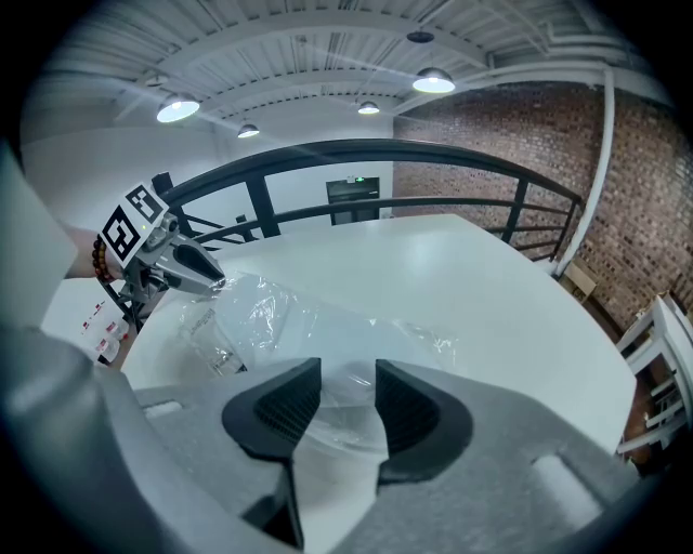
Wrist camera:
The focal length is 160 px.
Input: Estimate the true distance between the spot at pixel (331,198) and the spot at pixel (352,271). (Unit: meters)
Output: 5.81
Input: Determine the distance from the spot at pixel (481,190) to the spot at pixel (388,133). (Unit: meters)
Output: 3.83
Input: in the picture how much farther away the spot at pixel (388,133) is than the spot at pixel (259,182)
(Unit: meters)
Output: 3.73
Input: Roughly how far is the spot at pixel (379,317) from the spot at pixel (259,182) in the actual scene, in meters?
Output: 0.57
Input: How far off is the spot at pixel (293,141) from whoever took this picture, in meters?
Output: 3.86
